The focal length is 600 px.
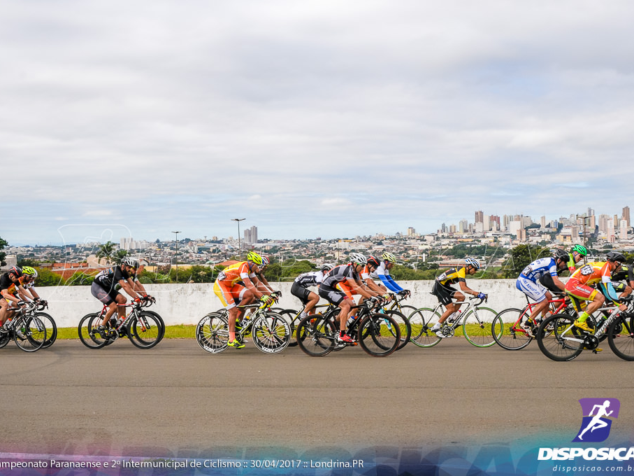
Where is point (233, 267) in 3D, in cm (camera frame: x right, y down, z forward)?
(-163, 58, 1180)

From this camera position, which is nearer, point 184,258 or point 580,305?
point 580,305

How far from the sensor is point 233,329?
11.6m

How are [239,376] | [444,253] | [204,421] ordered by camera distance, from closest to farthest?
[204,421], [239,376], [444,253]

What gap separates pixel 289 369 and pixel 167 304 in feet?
28.7

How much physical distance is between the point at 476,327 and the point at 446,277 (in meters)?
1.17

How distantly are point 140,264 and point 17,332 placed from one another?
9.33 feet

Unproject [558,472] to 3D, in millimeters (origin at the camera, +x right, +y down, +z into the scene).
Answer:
(2001, 1941, 5004)

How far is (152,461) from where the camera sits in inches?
205

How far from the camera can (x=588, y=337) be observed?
32.1 ft

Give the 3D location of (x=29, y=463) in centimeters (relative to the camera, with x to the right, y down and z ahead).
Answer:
(-248, 195, 519)

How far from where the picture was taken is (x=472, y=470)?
4958 mm

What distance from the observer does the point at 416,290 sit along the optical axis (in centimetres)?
1651

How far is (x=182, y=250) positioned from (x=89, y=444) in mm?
15098

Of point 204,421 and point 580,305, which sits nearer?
point 204,421

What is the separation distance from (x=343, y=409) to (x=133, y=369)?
448cm

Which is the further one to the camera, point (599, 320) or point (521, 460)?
point (599, 320)

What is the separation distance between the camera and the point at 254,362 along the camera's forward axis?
34.3ft

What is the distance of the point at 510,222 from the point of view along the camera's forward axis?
22.9 meters

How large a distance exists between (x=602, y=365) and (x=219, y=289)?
274 inches

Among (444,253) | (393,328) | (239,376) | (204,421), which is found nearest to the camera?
(204,421)

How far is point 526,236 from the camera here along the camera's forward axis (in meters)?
20.1

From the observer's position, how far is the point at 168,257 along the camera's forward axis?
19.6m
